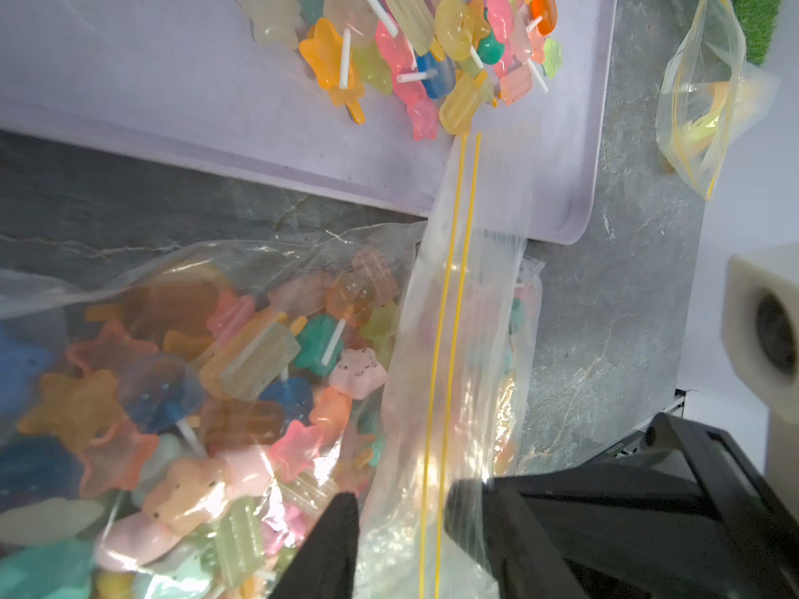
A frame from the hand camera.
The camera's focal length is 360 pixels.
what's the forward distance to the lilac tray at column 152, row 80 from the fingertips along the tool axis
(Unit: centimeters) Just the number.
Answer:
6.4
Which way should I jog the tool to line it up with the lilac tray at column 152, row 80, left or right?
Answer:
left
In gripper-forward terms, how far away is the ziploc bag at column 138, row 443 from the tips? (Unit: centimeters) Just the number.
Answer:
1.3
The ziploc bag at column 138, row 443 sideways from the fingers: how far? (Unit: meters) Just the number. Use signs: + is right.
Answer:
-0.080
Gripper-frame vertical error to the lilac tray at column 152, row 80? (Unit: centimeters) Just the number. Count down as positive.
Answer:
-9.8
